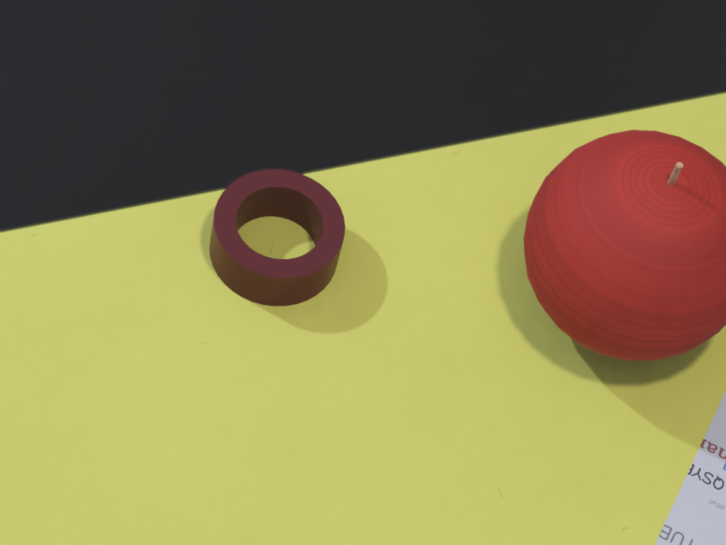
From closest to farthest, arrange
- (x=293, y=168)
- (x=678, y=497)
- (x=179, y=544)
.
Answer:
(x=179, y=544) < (x=678, y=497) < (x=293, y=168)

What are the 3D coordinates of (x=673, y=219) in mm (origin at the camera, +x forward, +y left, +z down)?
(610, -105, -18)

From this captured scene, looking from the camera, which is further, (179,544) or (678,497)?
(678,497)

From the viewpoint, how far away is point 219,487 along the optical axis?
613mm

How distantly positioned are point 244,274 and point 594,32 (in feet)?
4.359

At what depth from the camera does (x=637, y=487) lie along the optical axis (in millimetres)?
638

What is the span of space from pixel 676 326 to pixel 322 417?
127mm

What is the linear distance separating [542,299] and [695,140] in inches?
5.15

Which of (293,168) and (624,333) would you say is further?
(293,168)

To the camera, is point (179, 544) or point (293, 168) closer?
point (179, 544)

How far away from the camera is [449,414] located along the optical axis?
2.108 feet

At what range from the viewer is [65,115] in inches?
68.84

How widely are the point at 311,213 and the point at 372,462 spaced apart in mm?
99

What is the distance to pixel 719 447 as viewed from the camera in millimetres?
652

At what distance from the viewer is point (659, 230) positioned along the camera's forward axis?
1.997 feet

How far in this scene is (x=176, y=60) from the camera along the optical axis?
1807mm

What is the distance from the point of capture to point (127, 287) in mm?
651

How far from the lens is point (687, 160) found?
626 mm

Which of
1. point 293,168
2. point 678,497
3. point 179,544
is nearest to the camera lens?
point 179,544

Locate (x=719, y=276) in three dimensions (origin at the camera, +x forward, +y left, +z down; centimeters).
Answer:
(61.6, -12.2, 0.1)

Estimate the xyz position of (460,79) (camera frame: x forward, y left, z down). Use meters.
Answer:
(1.851, -0.100, -0.198)

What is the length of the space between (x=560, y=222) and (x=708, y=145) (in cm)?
13.4

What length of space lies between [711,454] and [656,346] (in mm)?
51
